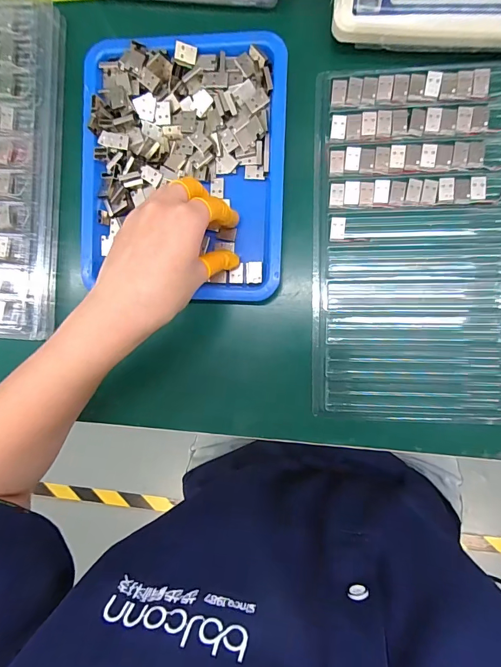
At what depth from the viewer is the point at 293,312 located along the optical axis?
0.34m

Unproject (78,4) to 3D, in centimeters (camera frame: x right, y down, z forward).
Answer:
(-15.5, -29.7, 34.3)

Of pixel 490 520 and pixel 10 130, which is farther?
pixel 490 520

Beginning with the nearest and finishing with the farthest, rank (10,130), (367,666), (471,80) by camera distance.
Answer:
1. (367,666)
2. (471,80)
3. (10,130)

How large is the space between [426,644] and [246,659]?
0.09 m

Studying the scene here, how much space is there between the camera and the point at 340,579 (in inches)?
8.20

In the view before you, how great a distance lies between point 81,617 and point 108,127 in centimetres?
34.9

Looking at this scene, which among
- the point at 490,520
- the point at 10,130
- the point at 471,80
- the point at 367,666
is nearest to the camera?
the point at 367,666

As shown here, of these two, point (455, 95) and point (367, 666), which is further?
point (455, 95)

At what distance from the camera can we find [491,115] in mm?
302

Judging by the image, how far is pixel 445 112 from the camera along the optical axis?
305 mm

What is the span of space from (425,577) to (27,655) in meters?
0.21

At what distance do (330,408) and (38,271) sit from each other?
28.8 cm

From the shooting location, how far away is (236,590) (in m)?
0.20

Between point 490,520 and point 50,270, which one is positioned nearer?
point 50,270

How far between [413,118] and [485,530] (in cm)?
111.2

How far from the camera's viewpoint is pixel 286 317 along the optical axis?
0.34 m

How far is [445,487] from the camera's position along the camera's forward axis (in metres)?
0.48

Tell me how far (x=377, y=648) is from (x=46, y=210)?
39.5 centimetres

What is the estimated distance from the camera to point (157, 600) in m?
0.20

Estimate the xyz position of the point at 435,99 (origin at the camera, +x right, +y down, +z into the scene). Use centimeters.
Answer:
(15.1, -19.2, 30.7)

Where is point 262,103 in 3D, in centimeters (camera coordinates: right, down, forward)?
(1.0, -18.9, 31.1)

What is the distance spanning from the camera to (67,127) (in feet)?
1.19
